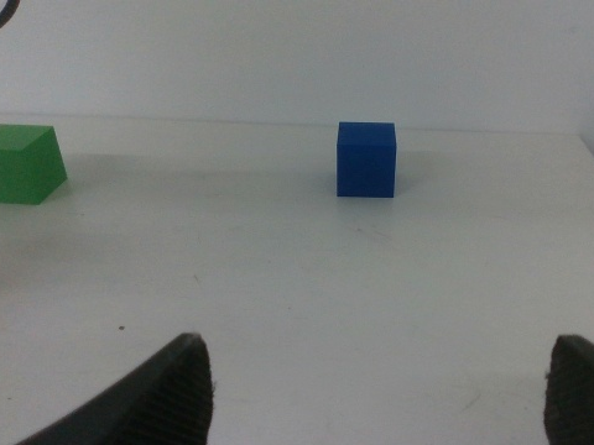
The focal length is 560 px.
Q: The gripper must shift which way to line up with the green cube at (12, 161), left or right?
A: I'd say left.
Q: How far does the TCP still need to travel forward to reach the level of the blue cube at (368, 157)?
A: 36.3 centimetres.
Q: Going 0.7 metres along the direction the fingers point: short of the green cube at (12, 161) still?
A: no
